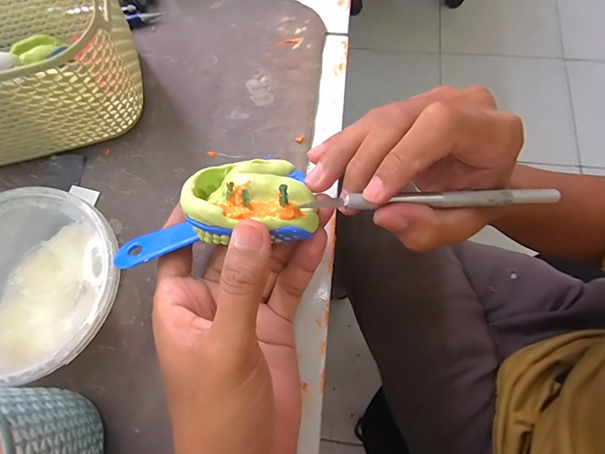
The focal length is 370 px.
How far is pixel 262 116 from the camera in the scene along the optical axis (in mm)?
272

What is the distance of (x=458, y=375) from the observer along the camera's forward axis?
1.330 ft

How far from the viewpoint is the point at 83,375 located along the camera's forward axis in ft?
0.712

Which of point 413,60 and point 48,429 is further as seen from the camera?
point 413,60

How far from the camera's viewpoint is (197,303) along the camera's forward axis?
0.187 meters

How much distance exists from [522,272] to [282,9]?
41.3 centimetres

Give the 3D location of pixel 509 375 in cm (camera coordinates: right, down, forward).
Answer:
(22.7, 16.3, 40.9)

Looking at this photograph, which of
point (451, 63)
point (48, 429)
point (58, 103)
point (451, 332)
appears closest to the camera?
point (48, 429)

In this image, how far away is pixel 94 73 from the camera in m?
0.210

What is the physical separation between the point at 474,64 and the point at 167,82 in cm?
119.0

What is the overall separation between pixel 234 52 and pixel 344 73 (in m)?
0.088

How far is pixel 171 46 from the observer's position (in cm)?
29.5

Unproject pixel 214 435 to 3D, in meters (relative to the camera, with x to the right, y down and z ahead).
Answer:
(-0.034, 0.081, 0.144)

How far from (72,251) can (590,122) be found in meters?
1.408

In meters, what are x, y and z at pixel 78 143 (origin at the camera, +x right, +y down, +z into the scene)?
(-0.155, -0.058, 0.254)

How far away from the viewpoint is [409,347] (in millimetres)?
413

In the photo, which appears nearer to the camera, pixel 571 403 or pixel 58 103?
pixel 58 103

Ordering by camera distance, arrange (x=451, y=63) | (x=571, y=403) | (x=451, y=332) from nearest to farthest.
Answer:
(x=571, y=403) < (x=451, y=332) < (x=451, y=63)

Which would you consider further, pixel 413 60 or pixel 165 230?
pixel 413 60

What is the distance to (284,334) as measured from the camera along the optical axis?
0.657 ft

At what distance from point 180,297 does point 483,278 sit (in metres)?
0.423

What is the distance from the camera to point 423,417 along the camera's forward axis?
43.1 cm

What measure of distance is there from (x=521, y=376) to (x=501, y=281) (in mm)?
119
